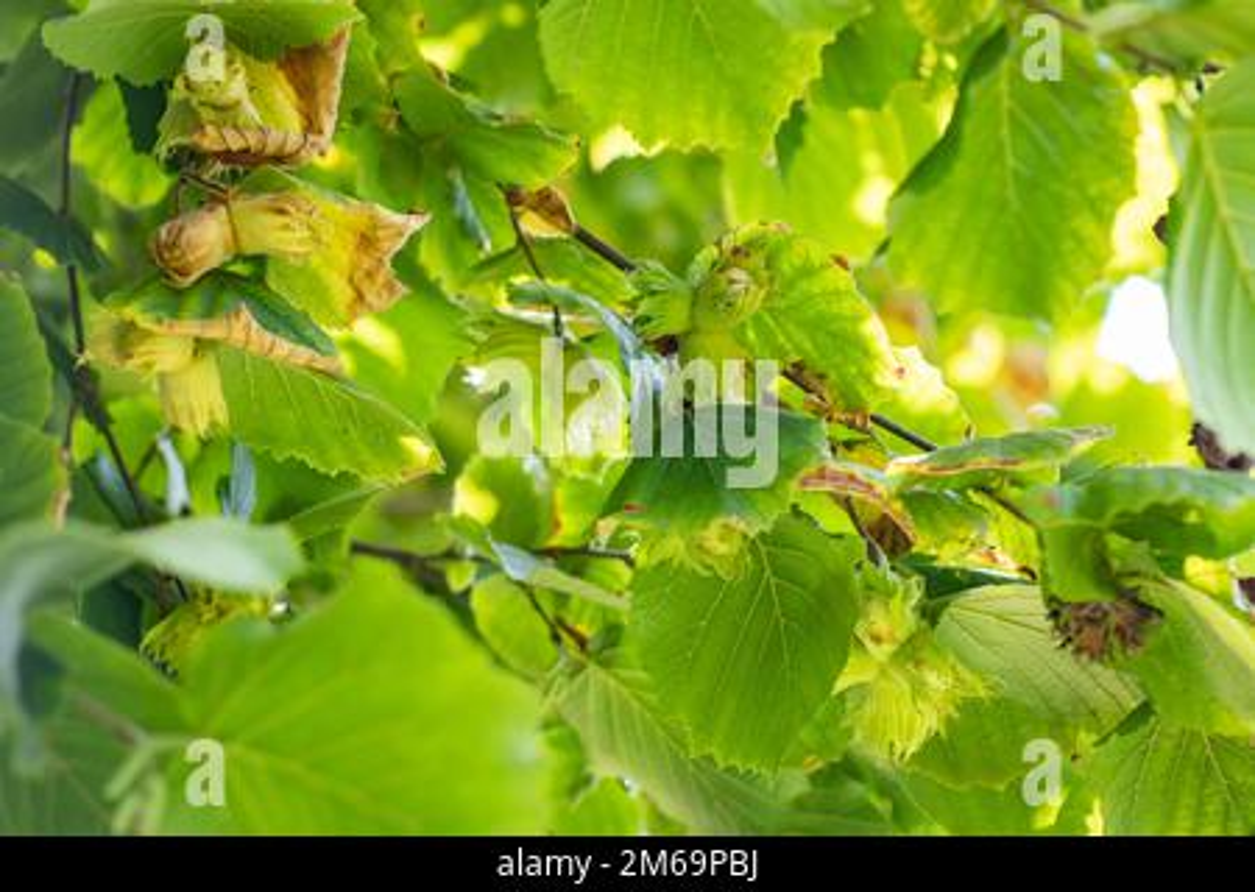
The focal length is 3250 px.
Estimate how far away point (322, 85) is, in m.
0.755
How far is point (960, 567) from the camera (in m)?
0.765
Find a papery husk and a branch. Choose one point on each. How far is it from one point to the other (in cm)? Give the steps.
Papery husk: at (297, 246), depth ≈ 74.7 cm
Branch: at (76, 313), depth ≈ 86.7 cm
Gap in the image plane ≈ 7.2 cm
Depth gap = 86.7 - 74.7 = 12.0 cm
Total distance = sqrt(gap in the image plane^2 + depth gap^2) = sqrt(7.2^2 + 12.0^2) = 14.0 cm
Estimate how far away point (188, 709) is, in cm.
59.9
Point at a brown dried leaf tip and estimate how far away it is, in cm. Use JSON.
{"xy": [260, 107], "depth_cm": 75.0}
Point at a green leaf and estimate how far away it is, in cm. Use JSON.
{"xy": [363, 723], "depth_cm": 59.1}
